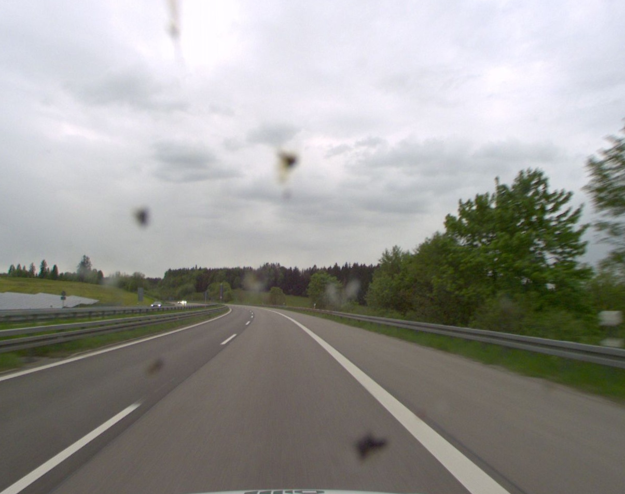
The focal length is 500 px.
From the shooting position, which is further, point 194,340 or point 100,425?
point 194,340

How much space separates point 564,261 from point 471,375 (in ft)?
81.2

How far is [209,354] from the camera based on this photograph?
584 inches

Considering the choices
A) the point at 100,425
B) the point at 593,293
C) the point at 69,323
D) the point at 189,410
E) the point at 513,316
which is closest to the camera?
the point at 100,425

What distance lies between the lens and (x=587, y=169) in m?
20.0

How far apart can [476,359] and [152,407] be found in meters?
8.91

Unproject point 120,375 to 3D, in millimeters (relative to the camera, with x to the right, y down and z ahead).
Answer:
(-4226, 2778, 10456)

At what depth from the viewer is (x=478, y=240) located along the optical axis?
33.1m

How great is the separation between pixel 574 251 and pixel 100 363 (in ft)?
87.4

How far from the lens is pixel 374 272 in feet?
188

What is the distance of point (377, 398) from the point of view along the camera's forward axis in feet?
25.5

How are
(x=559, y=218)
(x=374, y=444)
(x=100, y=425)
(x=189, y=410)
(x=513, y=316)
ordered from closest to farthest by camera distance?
(x=374, y=444) < (x=100, y=425) < (x=189, y=410) < (x=513, y=316) < (x=559, y=218)

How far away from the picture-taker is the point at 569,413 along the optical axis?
6.78 m

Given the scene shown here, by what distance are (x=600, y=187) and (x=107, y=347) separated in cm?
1832

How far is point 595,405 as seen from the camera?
7.36m

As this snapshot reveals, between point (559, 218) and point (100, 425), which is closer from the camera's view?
point (100, 425)

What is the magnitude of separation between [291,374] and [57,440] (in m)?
5.72

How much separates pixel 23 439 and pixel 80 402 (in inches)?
88.2

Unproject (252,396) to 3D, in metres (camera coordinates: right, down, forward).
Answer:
(-1.01, 2.43, 7.99)

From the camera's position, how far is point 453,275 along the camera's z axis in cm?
3409

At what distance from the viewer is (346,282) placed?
261 feet

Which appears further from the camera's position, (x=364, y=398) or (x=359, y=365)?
(x=359, y=365)

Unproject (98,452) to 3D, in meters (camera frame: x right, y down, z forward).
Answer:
(-2.22, 2.09, 4.86)
